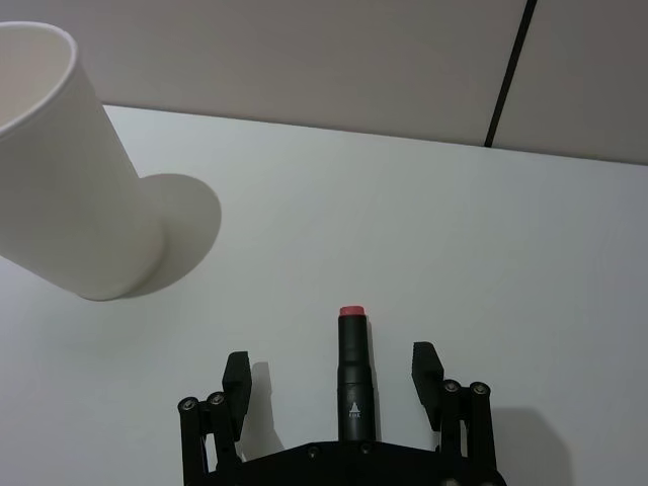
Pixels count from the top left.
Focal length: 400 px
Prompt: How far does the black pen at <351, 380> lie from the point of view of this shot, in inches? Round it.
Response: 7 inches

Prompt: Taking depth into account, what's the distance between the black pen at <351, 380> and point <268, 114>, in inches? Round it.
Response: 8 inches

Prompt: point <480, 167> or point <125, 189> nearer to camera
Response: point <125, 189>

